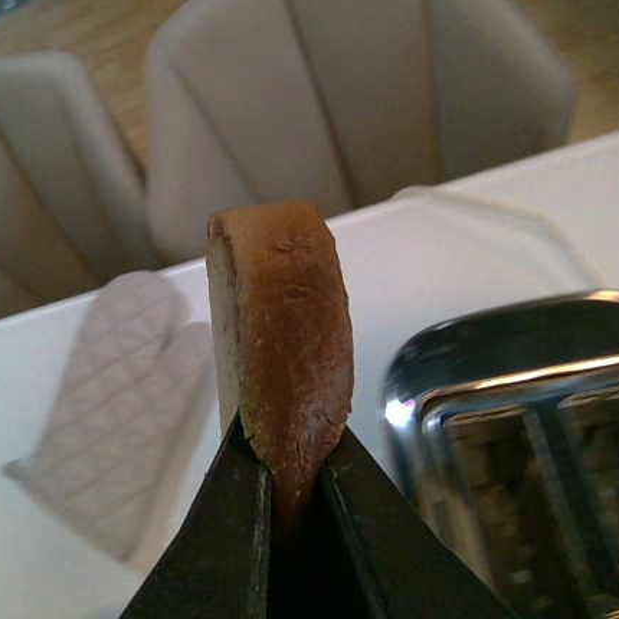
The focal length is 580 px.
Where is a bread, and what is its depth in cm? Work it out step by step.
Pixel: (277, 294)
Opposite edges: (270, 204), (299, 515)
Span in the image = sqrt((299 - 270)**2 + (515 - 204)**2) = 312 px
Physical span ~ 5.0 cm
Depth = focal length * physical span / span in the image = 580 * 5.0 / 312 = 9.3 cm
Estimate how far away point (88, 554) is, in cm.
51.4
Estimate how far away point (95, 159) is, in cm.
73.2
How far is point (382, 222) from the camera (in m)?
0.593
